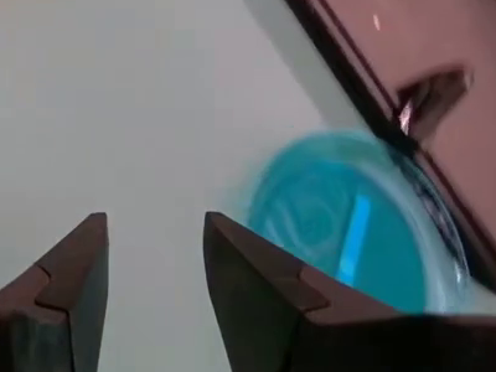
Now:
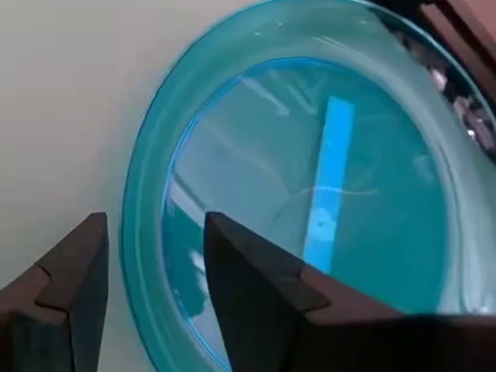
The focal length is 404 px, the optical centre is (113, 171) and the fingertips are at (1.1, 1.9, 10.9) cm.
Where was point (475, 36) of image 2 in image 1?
[446, 178]
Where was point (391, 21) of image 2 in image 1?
[395, 157]
